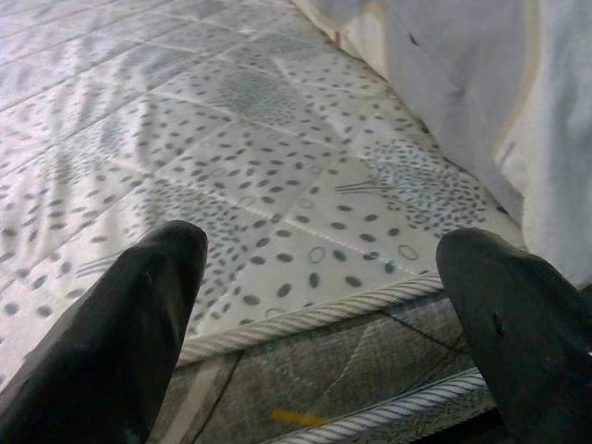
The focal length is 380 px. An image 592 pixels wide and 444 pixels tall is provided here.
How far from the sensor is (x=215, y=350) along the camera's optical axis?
0.550 feet

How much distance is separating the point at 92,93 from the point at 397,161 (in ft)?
0.954

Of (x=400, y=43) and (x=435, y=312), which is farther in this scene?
(x=400, y=43)

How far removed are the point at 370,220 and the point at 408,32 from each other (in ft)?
0.516

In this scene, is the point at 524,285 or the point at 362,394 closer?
the point at 524,285

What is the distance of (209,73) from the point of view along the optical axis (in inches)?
14.93

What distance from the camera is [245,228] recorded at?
221mm

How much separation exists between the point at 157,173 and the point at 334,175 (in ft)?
0.402

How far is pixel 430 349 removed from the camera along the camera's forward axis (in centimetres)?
19.1

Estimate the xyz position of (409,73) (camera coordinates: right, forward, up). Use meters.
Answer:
(0.084, 0.286, 0.114)

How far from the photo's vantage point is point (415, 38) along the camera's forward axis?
27.4 centimetres

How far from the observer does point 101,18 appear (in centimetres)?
52.6

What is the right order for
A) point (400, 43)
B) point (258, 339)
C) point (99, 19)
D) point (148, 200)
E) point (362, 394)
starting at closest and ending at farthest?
point (258, 339), point (362, 394), point (148, 200), point (400, 43), point (99, 19)

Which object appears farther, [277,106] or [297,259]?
[277,106]

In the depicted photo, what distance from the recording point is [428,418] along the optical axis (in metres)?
0.233

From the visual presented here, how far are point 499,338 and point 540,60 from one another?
167mm

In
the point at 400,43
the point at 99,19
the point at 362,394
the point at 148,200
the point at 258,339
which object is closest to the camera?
the point at 258,339

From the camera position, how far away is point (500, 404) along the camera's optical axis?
0.077 m

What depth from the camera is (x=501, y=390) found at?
76 millimetres

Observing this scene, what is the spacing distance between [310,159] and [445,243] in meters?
0.182

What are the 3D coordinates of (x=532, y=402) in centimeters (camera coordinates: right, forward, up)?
(4.1, 6.7, -3.2)

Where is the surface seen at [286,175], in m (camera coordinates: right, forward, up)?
(-0.009, 0.258, 0.033)

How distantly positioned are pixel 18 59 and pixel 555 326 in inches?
21.80
